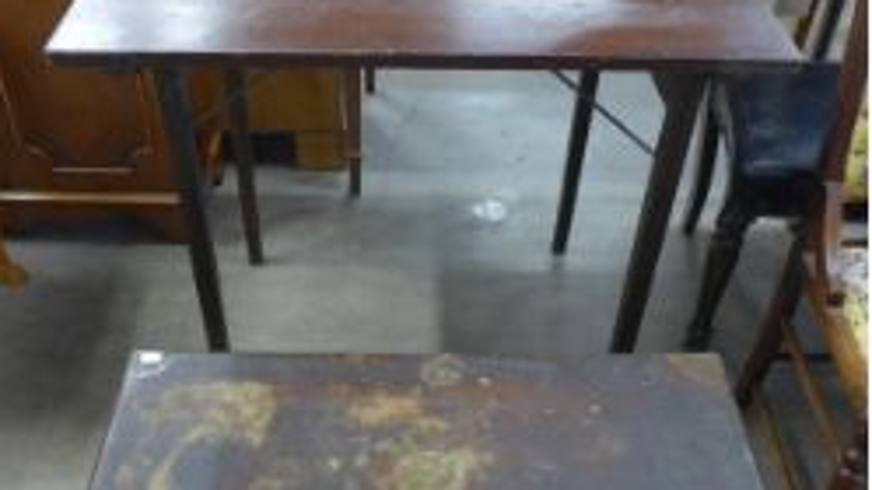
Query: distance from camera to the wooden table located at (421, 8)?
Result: 164.0 centimetres
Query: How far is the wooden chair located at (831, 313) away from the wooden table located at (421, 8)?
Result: 71.0 centimetres
